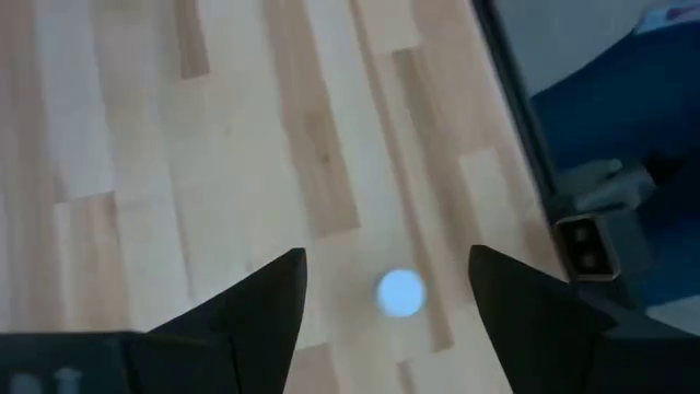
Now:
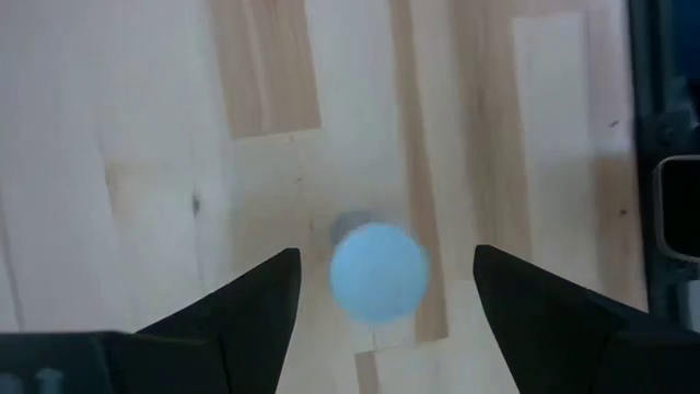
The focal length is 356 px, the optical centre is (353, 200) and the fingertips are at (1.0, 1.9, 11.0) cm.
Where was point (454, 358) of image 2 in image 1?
[459, 363]
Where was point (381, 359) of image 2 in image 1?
[413, 366]
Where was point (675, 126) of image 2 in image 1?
[565, 201]
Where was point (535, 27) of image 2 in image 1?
[471, 159]
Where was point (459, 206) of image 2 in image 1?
[445, 261]
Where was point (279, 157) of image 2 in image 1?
[340, 245]
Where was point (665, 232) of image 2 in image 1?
[572, 264]
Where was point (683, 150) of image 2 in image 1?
[569, 214]
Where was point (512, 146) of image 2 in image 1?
[471, 223]
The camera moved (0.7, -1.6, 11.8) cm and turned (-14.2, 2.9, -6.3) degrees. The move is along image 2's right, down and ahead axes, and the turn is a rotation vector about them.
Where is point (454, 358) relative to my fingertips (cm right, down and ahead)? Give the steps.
Match in image 1: (459, 363)
Lens distortion: small
Corrected for the turn = (459, 363) rotated by (14.2, -2.9, 6.3) degrees = (420, 273)
Parallax in y = 273 − 358 = -85 px
Pixels from centre = 273 − 200 = 73 px
Depth = (focal length × move down − pixels from centre × move ahead) / parallax = (356 × (-1.6) − 73 × 11.8) / (-85) = (-569.6 − 861.4) / (-85) = -1431 / (-85) = 16.8 cm
Right of the camera = (x − centre x) × depth / focal length = (454 − 353) × 16.8 / 356 = 4.8 cm
Down from the camera = (y − centre y) × depth / focal length = (358 − 200) × 16.8 / 356 = 7.5 cm
Offset = (right, down, depth) − fingertips = (4.8, 7.5, 16.8) − (1.0, 1.9, 11.0) = (3.8, 5.6, 5.8) cm
If I closed now, would that point be between the fingertips? no
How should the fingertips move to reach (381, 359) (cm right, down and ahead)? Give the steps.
Match in image 1: (413, 366)
Lens distortion: small
Corrected for the turn = (413, 366) rotated by (14.2, -2.9, 6.3) degrees = (378, 271)
Parallax in y = 271 − 359 = -88 px
Pixels from centre = 271 − 200 = 71 px
Depth = (focal length × move down − pixels from centre × move ahead) / parallax = (356 × (-1.6) − 71 × 11.8) / (-88) = (-569.6 − 837.8) / (-88) = -1407.4 / (-88) = 16.0 cm
Right of the camera = (x − centre x) × depth / focal length = (381 − 353) × 16.0 / 356 = 1.3 cm
Down from the camera = (y − centre y) × depth / focal length = (359 − 200) × 16.0 / 356 = 7.1 cm
Offset = (right, down, depth) − fingertips = (1.3, 7.1, 16.0) − (1.0, 1.9, 11.0) = (0.3, 5.2, 5.0) cm
If I closed now, would that point be between the fingertips? no
